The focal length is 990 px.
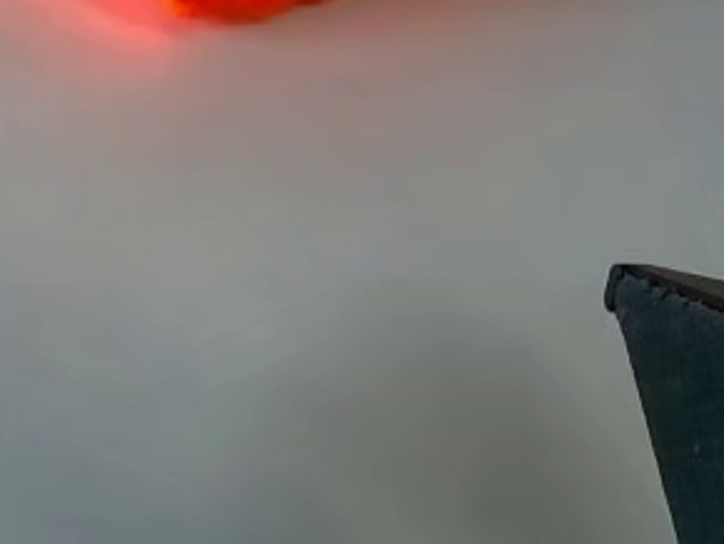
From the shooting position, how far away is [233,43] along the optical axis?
17.6cm

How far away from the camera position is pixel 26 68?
16.0 centimetres

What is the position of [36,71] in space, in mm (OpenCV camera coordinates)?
(-55, -34, 161)

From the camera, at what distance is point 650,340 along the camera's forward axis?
3.99 inches

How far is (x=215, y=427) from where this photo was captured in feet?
0.40

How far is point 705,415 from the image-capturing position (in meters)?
0.09

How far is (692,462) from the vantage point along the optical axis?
0.09m

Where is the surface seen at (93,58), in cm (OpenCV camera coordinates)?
(-4.7, -3.7, 16.6)

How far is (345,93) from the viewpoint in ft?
0.57

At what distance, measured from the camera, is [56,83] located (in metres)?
0.16

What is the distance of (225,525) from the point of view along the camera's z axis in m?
0.11
